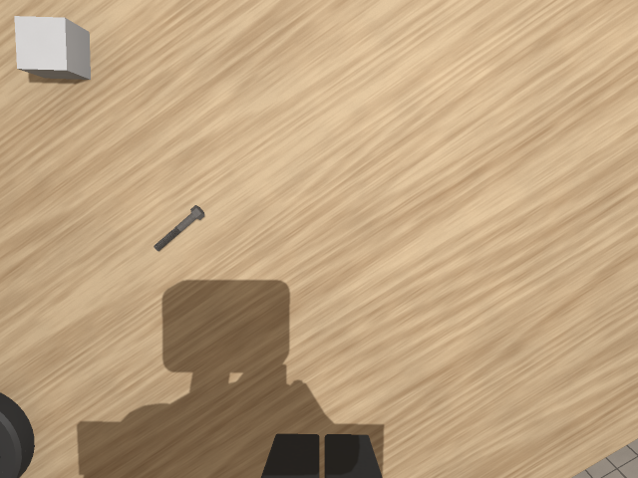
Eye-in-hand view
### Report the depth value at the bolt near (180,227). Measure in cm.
roughly 36.4 cm

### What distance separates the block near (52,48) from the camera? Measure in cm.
roughly 32.3 cm

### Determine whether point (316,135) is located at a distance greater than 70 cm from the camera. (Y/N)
N

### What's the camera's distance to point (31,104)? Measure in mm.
roughly 360 mm

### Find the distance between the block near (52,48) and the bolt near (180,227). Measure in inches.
roughly 5.7 in

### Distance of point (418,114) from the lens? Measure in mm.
roughly 357 mm

